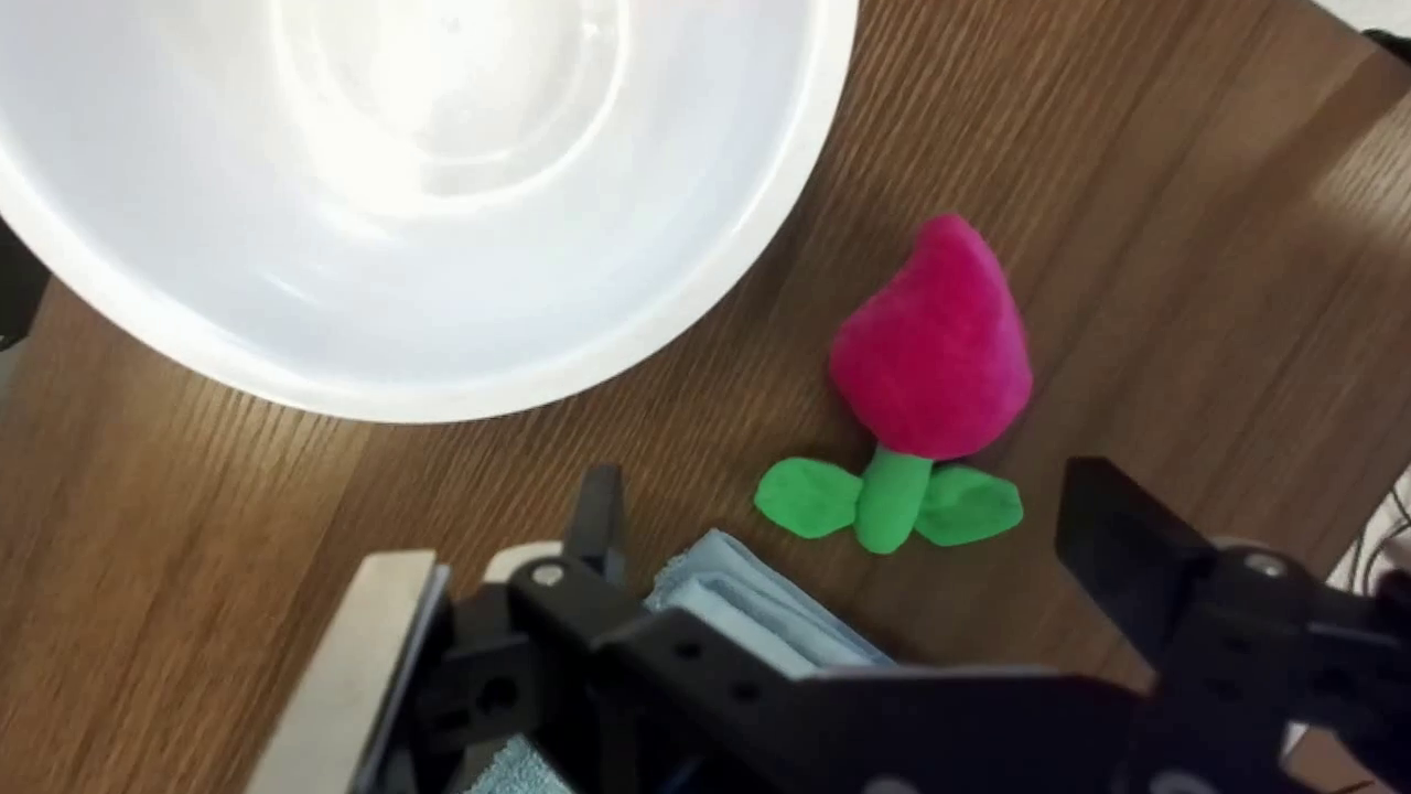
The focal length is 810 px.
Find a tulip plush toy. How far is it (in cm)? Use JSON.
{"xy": [928, 362], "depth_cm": 24.2}
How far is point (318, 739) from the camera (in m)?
0.084
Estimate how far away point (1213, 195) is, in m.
0.276
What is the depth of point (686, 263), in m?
0.201
